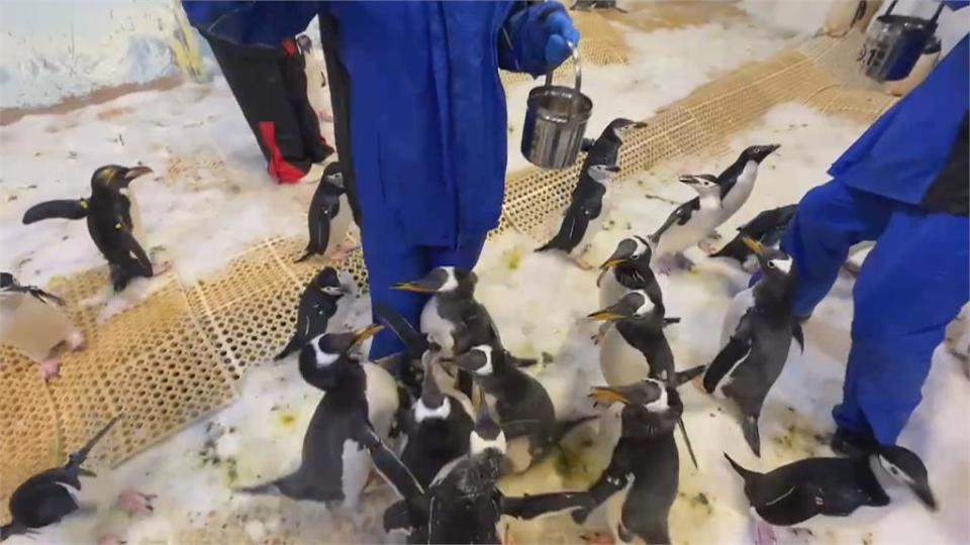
the depth at the gentoo penguin at (757, 339) in metres? Reply in plain English.
3.02 meters or so.
I'm checking: the metal bucket at (556, 121) further than 1 meter from the camera?
yep
How far is the spot at pixel (463, 298) from me, looking through this camera in metres? Reply in plain English.
That's 2.86 meters.
Camera distance of the spot at pixel (566, 441) in metres? Reply in plain English.
I'd estimate 3.10 meters.
